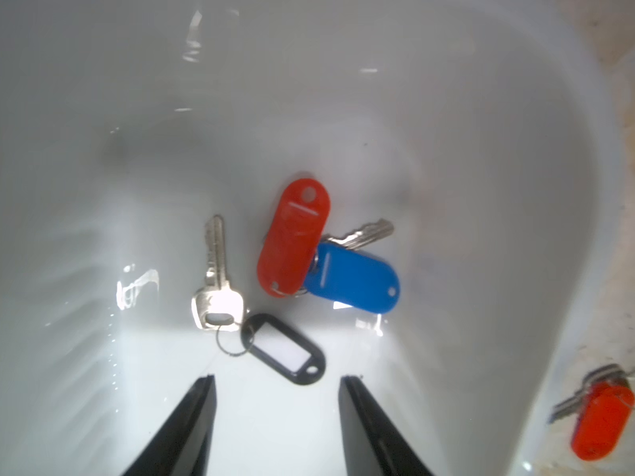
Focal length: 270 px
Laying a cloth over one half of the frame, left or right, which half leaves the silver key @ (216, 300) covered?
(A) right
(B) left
(B)
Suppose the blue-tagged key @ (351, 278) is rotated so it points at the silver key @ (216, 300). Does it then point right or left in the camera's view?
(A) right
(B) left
(B)
